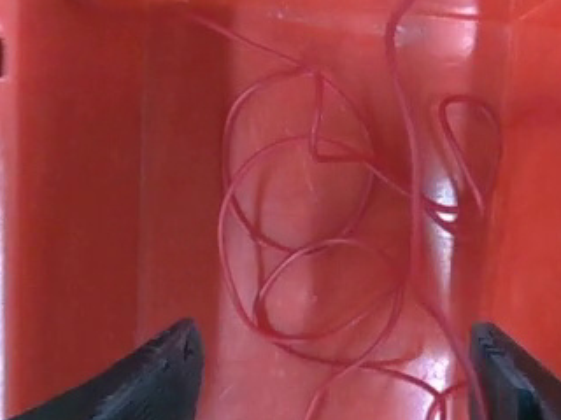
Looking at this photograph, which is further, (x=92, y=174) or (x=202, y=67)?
(x=202, y=67)

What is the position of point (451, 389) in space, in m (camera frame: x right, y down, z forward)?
(0.050, 0.052, 0.211)

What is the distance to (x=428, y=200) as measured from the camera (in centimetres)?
20.6

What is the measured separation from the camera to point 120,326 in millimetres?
200

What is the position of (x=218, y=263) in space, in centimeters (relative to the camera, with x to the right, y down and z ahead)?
(-1.7, 1.5, 21.3)

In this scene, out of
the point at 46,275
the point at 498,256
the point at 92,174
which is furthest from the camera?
the point at 498,256

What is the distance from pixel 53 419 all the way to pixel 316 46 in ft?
0.439

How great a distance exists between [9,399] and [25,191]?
3.8 cm

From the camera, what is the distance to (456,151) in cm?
20.4

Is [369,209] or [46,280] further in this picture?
[369,209]

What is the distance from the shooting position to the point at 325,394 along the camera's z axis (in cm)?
21.5

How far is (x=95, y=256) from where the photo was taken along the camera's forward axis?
7.00 inches

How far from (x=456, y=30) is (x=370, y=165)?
0.043m

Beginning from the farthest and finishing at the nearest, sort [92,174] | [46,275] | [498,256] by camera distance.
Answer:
[498,256], [92,174], [46,275]

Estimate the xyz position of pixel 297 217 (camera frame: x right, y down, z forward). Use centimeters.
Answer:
(0.5, 0.2, 21.0)

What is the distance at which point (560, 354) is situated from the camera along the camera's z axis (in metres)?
0.139

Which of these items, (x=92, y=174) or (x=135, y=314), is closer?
(x=92, y=174)

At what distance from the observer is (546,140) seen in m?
0.159

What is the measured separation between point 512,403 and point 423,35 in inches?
4.99

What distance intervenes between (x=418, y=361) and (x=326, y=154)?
0.064 m

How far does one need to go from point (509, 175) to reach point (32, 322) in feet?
0.392

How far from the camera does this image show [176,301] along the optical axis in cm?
21.5

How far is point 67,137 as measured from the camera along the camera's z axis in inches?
6.10
